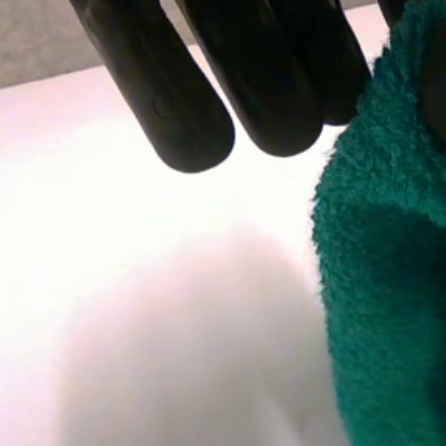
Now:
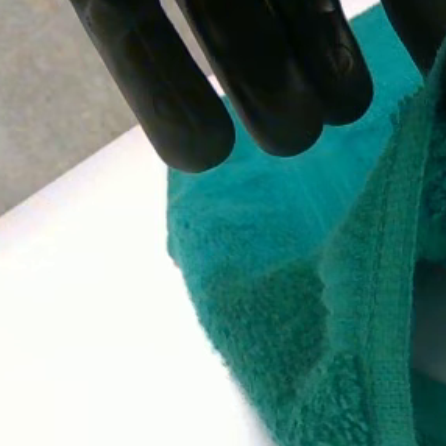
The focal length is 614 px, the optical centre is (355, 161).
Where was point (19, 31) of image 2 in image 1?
out of view
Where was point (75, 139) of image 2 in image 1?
out of view
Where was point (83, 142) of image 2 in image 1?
out of view
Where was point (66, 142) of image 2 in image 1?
out of view
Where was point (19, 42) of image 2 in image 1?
out of view
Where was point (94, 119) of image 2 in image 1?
out of view
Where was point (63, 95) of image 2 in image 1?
out of view
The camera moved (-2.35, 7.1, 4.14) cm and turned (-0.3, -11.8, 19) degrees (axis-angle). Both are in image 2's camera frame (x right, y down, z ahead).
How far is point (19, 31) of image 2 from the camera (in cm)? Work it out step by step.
Match in image 1: out of view, so can't triangulate
Depth: about 55.9 cm
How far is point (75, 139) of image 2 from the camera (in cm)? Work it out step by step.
Match in image 1: out of view, so can't triangulate
Depth: about 60.1 cm
